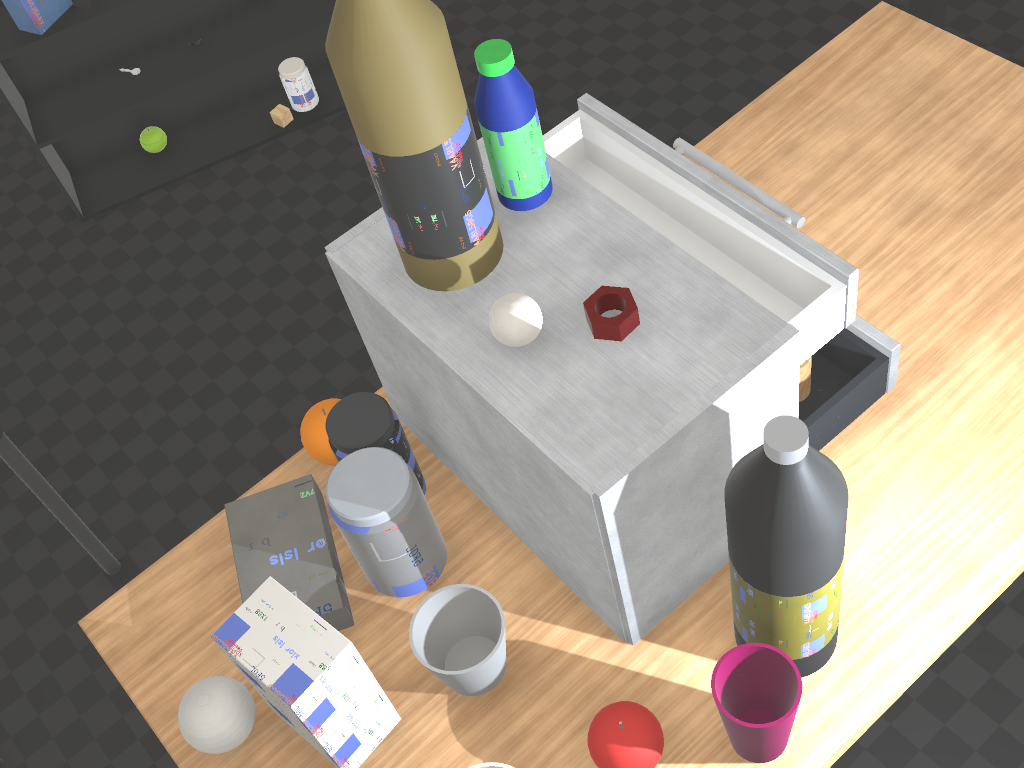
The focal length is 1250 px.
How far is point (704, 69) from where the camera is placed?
2778 mm

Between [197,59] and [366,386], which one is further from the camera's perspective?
[197,59]

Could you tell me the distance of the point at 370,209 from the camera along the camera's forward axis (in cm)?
269.9

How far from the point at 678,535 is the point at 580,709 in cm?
18.1

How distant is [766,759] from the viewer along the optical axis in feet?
3.340

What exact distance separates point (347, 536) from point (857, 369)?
0.510m

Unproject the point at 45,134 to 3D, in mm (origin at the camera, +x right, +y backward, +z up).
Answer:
(-997, -2671, 533)

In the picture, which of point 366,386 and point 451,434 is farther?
point 366,386

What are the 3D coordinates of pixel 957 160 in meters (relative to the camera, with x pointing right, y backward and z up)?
(0.491, -1.378, 0.247)

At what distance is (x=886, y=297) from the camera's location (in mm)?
1285

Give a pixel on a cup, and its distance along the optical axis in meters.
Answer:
(757, 698), 1.037 meters

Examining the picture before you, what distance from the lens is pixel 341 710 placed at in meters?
1.014

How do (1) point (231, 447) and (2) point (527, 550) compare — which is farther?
(1) point (231, 447)

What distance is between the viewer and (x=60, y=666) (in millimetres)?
2160

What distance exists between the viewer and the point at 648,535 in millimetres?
996

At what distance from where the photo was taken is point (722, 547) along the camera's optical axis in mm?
1111

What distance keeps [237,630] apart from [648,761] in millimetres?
346

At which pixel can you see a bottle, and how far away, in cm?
(787, 545), 88.0 cm

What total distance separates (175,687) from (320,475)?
250mm
